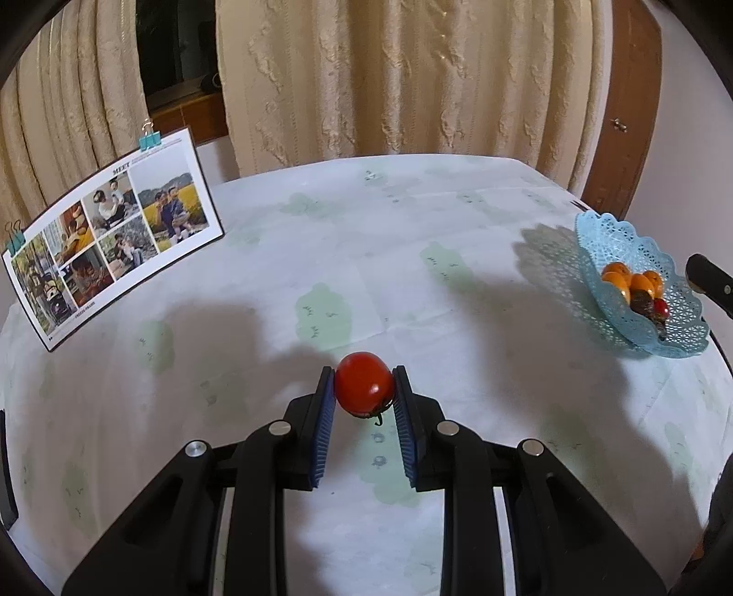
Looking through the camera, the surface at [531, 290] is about 23.1 cm away.
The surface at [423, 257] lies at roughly 26.2 cm from the camera.
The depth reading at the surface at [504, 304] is 22.0 cm.
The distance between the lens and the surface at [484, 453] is 6.3 cm.
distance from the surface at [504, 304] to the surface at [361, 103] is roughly 57.8 cm
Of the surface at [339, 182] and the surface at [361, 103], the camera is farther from the surface at [361, 103].
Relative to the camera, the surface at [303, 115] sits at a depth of 47.6 cm.
